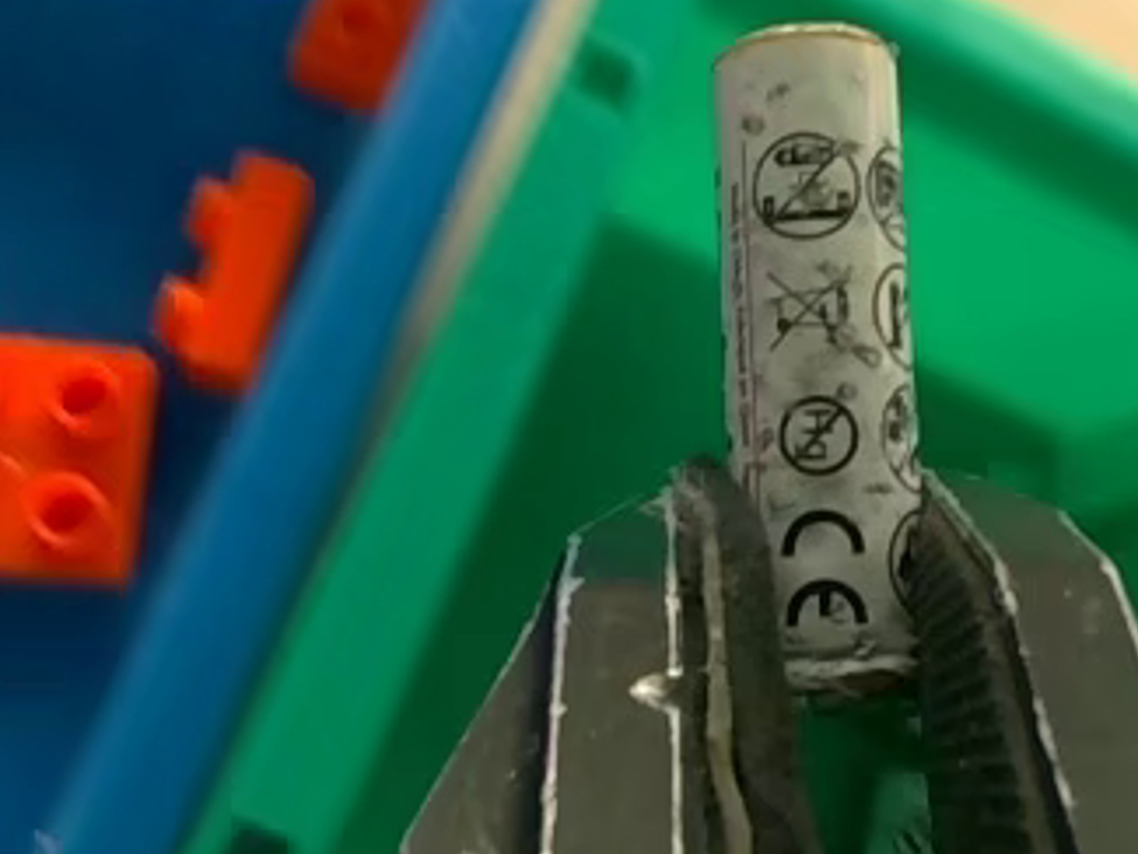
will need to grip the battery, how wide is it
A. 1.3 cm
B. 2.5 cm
A
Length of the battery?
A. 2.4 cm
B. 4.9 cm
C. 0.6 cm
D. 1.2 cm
B
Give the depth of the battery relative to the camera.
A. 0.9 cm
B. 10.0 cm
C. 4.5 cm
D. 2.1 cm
B
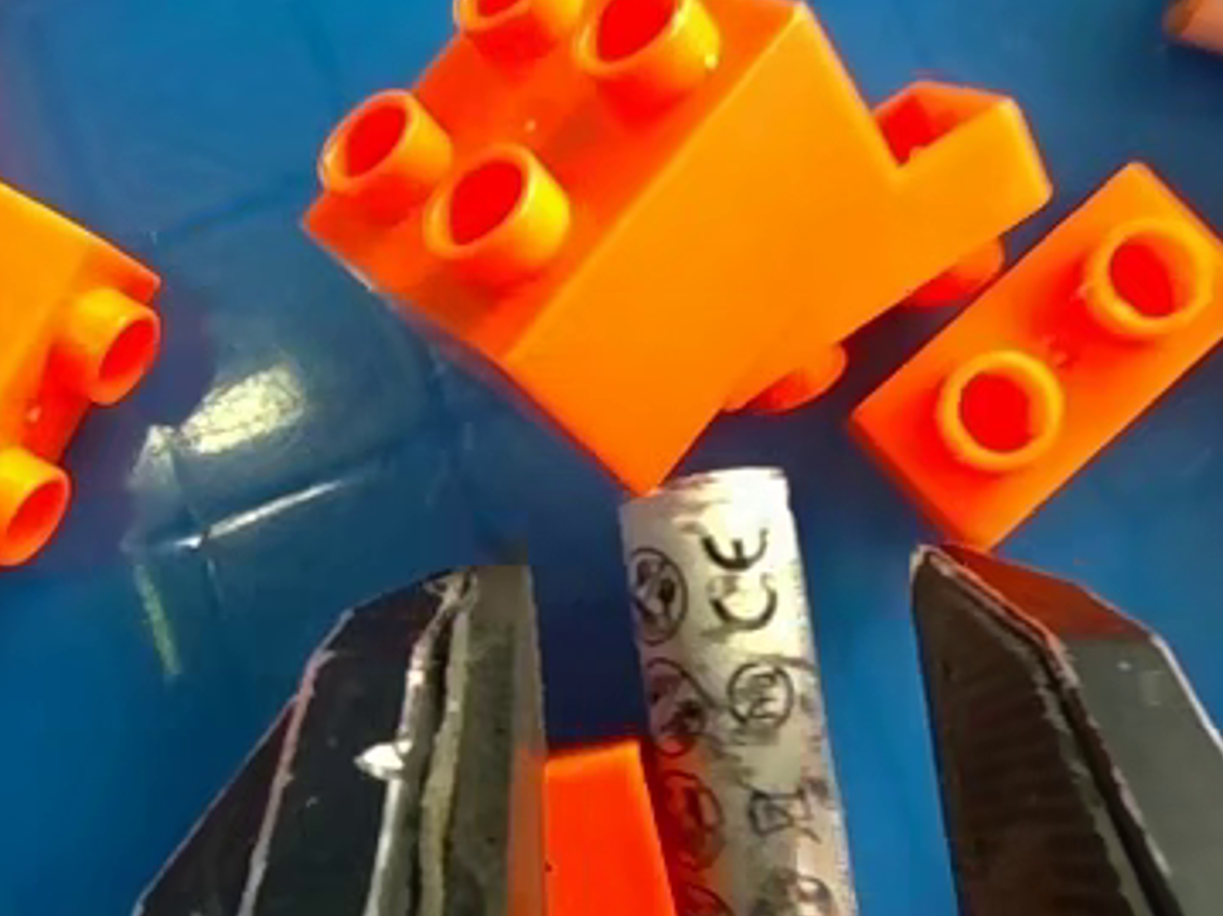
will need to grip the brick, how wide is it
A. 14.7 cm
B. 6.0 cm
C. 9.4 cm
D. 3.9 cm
D
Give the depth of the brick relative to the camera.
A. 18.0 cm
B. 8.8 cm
B
